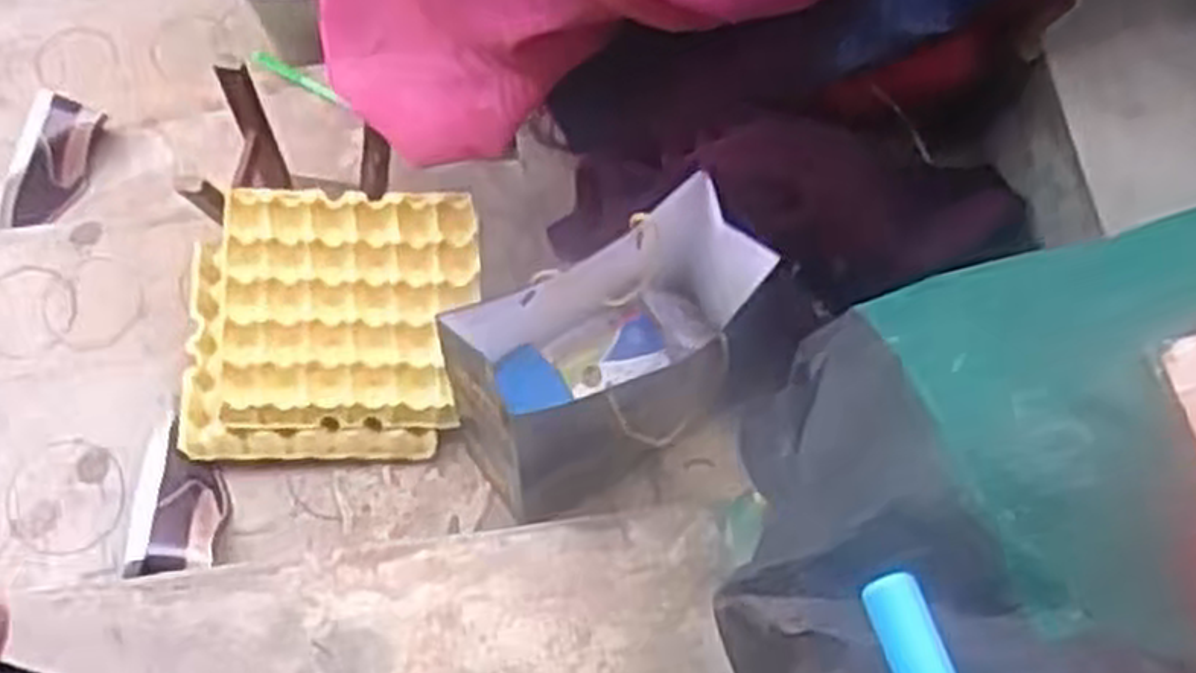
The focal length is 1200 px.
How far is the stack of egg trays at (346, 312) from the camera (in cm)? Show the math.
Opposite edges: (187, 301), (479, 301)
Real size ~ 34.3 cm
Size in the image = 479 - 187 = 292 px
Depth = focal length * real size / size in the image = 1200 * 34.3 / 292 = 141.0 cm
